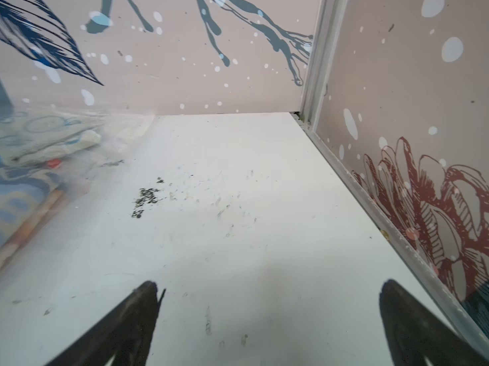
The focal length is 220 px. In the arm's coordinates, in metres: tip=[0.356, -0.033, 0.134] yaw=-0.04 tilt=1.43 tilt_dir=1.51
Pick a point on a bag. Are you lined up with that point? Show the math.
Bag: at (3, 175)
Where the gripper would land, going straight down: below the image
Gap right in the image: about -0.274 m
Gap up in the image: about 0.134 m
Image right, in the arm's axes = (cos(yaw), sin(yaw)) = (cos(-0.04), sin(-0.04)) = (0.999, -0.040)
Image up, in the arm's axes = (-sin(yaw), cos(yaw)) = (0.040, 0.999)
Move = gap right * image right + gap up * image up = -0.274 * (0.999, -0.040) + 0.134 * (0.040, 0.999) = (-0.268, 0.145) m
Goal = tip + move = (0.356, -0.033) + (-0.268, 0.145) = (0.088, 0.112) m
Distance to move = sqrt((-0.268)^2 + 0.145^2) = 0.305 m
Lined up (within 0.02 m)? 0.305 >= 0.02, so no
